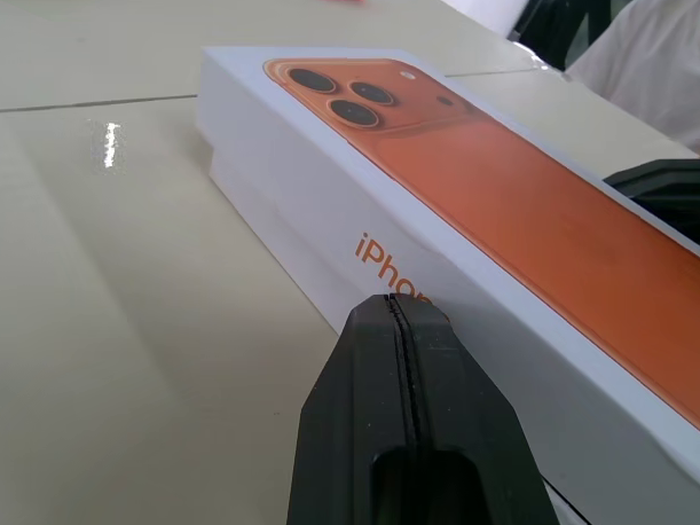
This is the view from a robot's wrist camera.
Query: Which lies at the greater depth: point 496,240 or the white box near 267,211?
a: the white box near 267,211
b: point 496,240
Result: a: the white box near 267,211
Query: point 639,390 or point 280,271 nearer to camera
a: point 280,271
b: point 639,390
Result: b: point 639,390
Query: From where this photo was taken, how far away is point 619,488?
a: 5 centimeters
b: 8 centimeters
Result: b: 8 centimeters
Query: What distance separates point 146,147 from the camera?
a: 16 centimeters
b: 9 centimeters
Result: a: 16 centimeters
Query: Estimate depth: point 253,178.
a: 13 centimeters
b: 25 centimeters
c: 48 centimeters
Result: a: 13 centimeters
